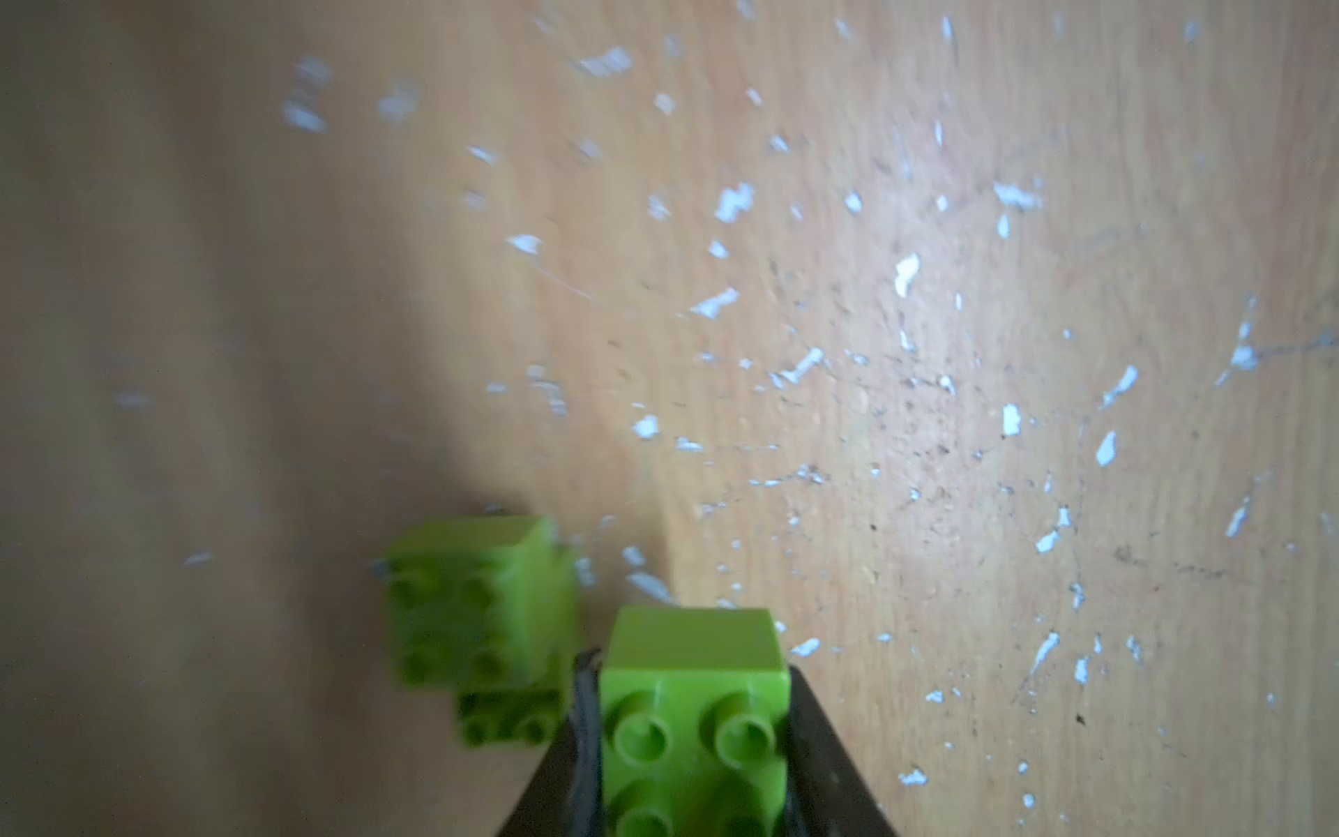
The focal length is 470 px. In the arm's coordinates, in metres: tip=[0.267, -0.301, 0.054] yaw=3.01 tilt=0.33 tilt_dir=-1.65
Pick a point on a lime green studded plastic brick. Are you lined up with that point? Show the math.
Lime green studded plastic brick: pixel (694, 675)
Spot straight below the gripper: (686, 690)
Offset right in the picture ≈ 0.002 m
Offset up in the picture ≈ 0.017 m
Picture right, in the arm's axes = (cos(yaw), sin(yaw)) = (cos(3.01), sin(3.01)) = (-0.991, 0.131)
Picture up, in the arm's axes = (-sin(yaw), cos(yaw)) = (-0.131, -0.991)
Move = offset right × picture right + offset up × picture up = 0.002 × (-0.991, 0.131) + 0.017 × (-0.131, -0.991) = (-0.004, -0.017) m
New position = tip + move = (0.267, -0.301) + (-0.004, -0.017) = (0.263, -0.318) m
Length of the move = √((-0.004)² + (-0.017)²) = 0.017 m
Lined up (within 0.02 m)? 0.017 < 0.02, so yes
